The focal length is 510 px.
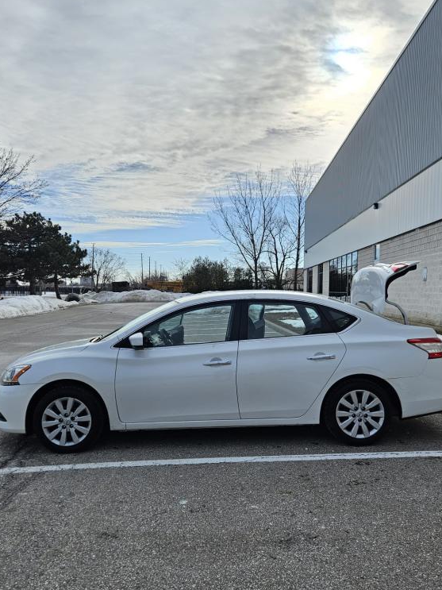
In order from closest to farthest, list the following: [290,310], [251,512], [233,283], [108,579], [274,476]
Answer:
[108,579]
[251,512]
[274,476]
[290,310]
[233,283]

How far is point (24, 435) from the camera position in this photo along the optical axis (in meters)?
5.47

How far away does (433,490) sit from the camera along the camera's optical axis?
3.86 m

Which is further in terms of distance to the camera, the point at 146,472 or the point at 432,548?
the point at 146,472

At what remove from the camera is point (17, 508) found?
11.8ft

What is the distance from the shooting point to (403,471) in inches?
168

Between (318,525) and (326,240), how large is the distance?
116ft

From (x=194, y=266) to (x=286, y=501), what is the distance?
208ft

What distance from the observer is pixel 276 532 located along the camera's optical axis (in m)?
3.22

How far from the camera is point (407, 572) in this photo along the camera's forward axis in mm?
2764

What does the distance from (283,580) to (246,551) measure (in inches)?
13.5

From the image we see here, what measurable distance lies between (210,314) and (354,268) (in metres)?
23.9

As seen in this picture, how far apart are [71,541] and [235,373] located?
2.15 m

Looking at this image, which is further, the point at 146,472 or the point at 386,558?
the point at 146,472

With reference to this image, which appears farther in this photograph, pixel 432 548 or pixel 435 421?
pixel 435 421

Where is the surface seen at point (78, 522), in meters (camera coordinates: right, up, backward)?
(-0.95, -1.52, -3.39)

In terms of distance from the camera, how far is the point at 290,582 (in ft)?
8.78

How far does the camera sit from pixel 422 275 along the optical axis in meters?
16.6

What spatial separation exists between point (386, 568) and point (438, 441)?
2611 millimetres

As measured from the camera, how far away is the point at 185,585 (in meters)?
2.66

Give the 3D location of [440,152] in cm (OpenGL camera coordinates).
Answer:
(634, 410, -1507)

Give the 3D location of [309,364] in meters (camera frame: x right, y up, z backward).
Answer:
(0.84, -0.66, -4.89)

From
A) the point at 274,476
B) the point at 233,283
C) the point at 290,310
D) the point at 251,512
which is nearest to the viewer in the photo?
the point at 251,512
